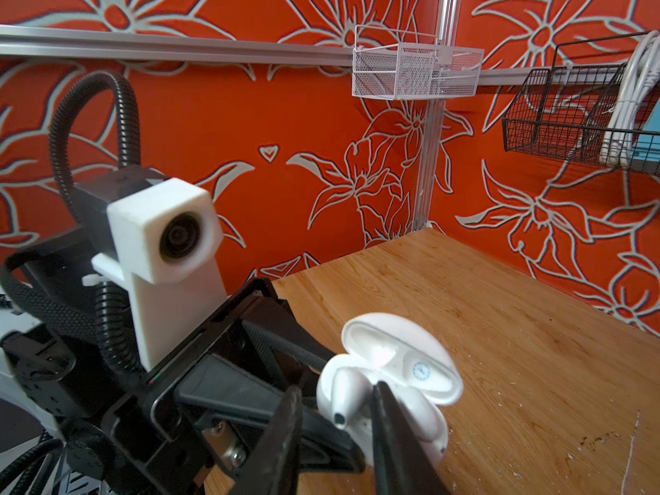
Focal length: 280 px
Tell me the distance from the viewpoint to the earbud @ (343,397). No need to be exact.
10 cm
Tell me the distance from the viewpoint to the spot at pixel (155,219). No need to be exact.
10 cm
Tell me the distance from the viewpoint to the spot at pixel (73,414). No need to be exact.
21 cm
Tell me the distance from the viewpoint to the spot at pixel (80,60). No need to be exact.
40 cm
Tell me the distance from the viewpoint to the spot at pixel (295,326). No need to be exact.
15 cm
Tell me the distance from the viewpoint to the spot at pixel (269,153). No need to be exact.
59 cm
